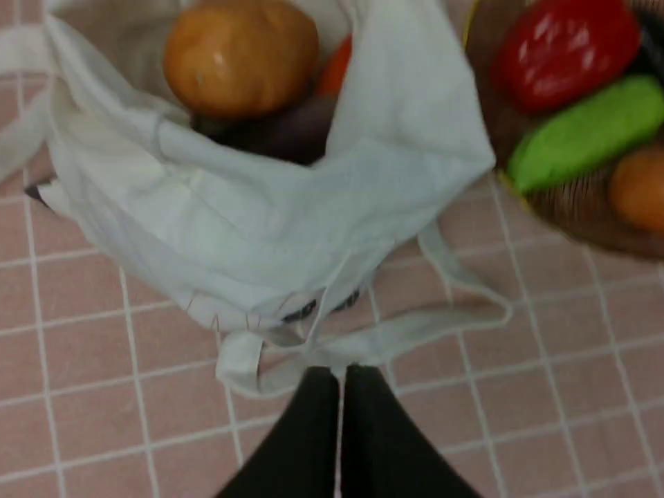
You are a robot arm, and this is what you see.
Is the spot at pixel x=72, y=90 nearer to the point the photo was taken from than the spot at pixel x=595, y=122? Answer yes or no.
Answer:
Yes
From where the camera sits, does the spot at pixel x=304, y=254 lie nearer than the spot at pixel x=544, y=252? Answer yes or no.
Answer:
Yes
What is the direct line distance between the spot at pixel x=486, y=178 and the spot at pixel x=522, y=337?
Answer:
0.100 m
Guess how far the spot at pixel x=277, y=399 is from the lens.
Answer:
0.353 m
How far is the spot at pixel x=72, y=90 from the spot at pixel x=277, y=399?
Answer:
0.198 m
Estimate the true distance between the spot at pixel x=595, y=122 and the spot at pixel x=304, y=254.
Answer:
0.215 m
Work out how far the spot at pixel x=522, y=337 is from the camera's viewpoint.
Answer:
0.377 m
